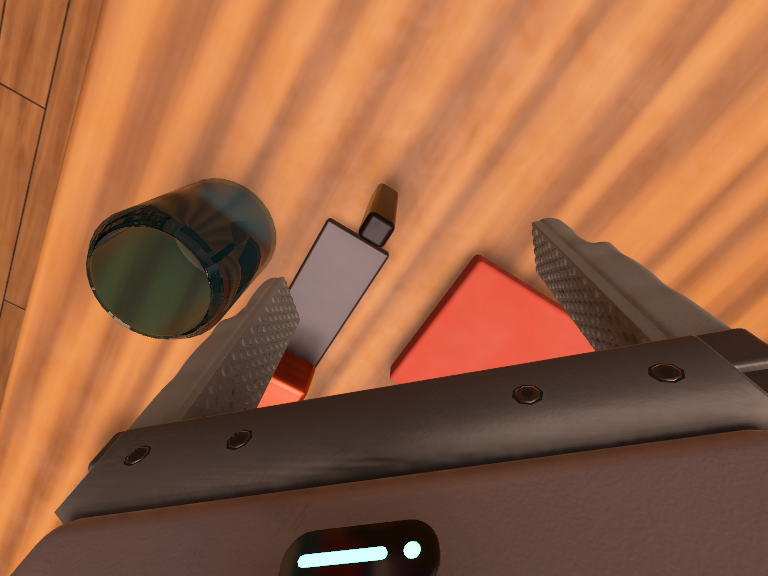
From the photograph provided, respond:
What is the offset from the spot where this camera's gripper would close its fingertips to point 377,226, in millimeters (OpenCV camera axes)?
(-15, -29, 49)

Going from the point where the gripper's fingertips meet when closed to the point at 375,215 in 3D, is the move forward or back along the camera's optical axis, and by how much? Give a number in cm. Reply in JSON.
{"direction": "forward", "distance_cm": 4.8}

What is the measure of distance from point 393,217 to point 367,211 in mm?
18

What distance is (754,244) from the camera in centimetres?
33.1

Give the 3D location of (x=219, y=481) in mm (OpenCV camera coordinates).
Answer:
(-26, 31, 65)

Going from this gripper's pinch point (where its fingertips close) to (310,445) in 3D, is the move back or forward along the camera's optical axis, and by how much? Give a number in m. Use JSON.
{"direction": "back", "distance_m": 0.118}

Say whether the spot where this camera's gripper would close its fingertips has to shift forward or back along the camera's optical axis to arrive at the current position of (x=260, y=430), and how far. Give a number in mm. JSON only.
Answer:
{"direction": "back", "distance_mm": 111}

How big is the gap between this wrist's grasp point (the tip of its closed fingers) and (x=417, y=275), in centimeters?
17.3

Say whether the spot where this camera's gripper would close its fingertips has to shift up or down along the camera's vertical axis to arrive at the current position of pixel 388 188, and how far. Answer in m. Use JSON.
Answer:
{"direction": "up", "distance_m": 0.069}

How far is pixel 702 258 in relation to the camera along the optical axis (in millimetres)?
338

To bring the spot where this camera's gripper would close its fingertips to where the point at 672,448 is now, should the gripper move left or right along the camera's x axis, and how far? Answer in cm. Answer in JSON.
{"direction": "right", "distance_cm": 2.5}

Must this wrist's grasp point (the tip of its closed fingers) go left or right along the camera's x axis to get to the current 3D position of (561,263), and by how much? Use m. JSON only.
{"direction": "right", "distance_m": 0.050}

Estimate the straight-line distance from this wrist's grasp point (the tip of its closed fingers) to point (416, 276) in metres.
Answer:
0.173

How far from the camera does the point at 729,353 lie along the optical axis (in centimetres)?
7.6

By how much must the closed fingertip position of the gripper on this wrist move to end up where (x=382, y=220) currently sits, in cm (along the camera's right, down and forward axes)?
(-1.2, -3.2, 4.9)

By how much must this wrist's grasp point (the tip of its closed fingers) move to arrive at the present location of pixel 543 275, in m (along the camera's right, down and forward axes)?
(0.055, 0.001, -0.016)

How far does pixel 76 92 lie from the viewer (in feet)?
3.293

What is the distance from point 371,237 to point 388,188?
0.085 metres

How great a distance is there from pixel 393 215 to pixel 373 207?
0.047 ft

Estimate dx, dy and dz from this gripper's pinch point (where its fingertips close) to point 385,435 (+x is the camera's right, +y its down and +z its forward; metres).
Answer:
(-0.011, 0.030, -0.120)
